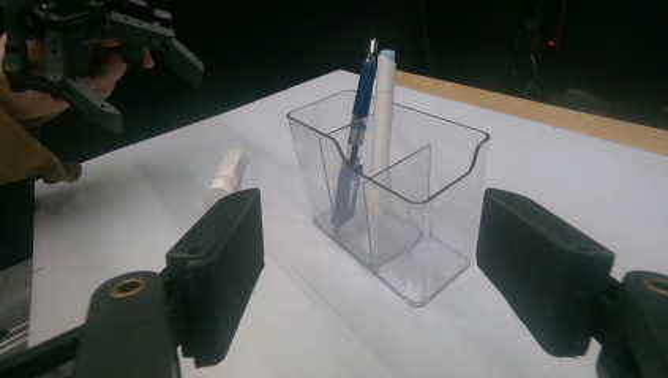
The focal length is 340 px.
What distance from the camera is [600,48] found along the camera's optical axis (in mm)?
1539

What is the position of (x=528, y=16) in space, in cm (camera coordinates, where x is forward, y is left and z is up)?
(155.2, -88.5, 78.5)

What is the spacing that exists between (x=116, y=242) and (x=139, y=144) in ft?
0.73

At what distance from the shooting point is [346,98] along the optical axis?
27.1cm

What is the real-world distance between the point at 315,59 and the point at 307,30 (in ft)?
0.25

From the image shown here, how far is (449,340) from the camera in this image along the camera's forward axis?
0.656 feet

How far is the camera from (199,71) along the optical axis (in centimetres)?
31.3

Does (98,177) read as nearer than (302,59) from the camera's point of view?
Yes

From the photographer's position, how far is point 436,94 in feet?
1.79

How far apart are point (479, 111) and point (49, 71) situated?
434 mm

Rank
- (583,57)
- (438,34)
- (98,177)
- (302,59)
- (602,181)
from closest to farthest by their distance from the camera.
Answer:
1. (602,181)
2. (98,177)
3. (302,59)
4. (438,34)
5. (583,57)

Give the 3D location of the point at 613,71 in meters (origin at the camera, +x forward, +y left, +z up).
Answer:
(1.534, -1.259, 0.527)

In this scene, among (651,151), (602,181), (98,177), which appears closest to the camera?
(602,181)

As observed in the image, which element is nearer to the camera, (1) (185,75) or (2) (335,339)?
(2) (335,339)

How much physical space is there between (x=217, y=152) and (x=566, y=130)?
1.341 feet

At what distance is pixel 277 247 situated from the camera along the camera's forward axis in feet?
0.93

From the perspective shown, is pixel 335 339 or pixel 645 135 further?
pixel 645 135

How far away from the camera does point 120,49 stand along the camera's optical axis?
0.32m

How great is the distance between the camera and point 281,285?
0.822 feet

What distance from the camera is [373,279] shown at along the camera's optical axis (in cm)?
24.5

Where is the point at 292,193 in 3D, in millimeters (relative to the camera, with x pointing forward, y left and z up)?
(345, 41, -5)

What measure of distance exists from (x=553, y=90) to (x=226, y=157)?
1.95 meters

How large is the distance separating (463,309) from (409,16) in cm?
129.8
